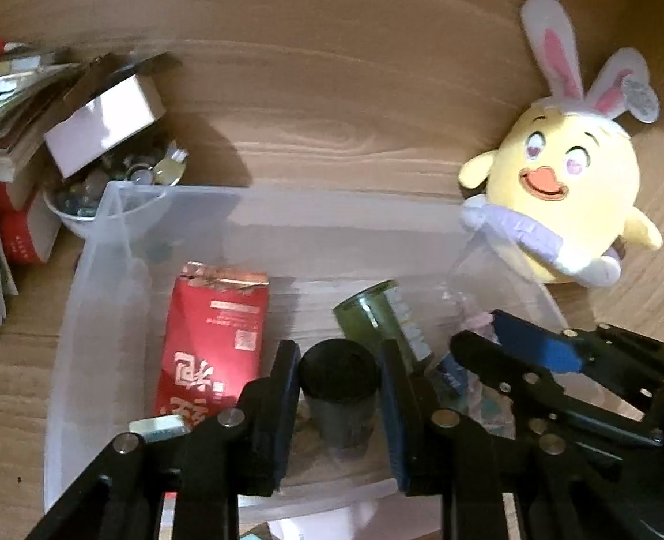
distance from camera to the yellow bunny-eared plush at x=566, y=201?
0.242 metres
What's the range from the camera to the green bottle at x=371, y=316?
0.180 metres
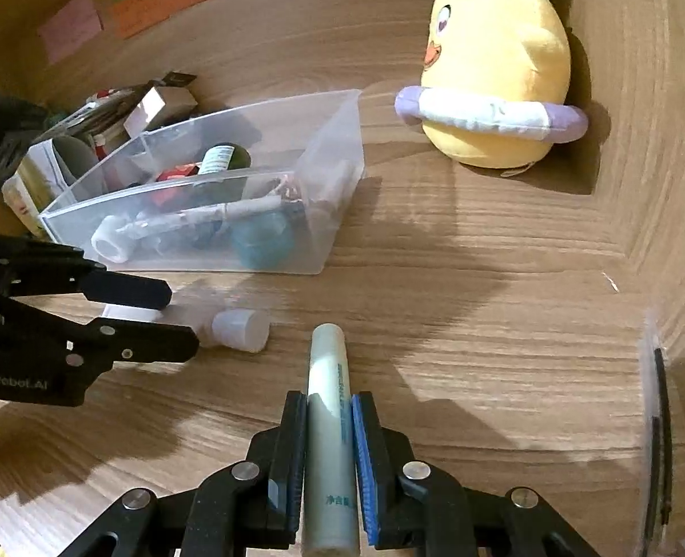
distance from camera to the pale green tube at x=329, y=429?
0.102 metres
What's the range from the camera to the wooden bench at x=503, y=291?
0.178 metres
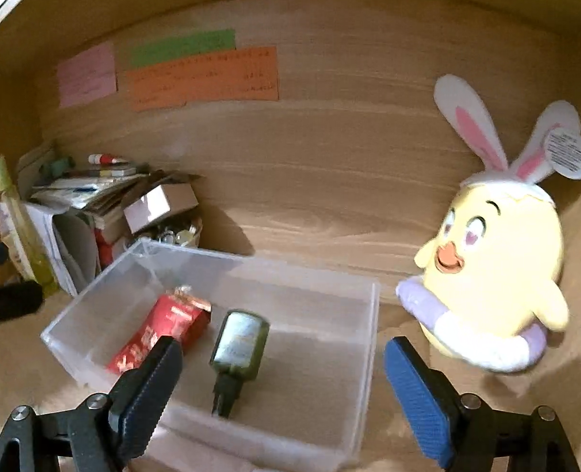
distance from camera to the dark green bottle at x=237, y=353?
0.213 metres
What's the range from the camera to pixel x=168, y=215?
0.341 metres
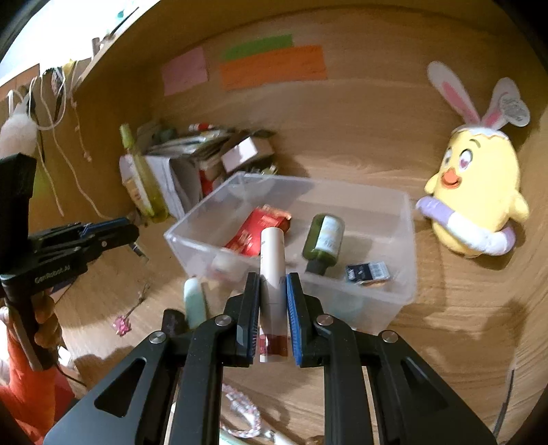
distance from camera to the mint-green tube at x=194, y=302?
0.222 metres
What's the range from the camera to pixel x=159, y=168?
0.335 metres
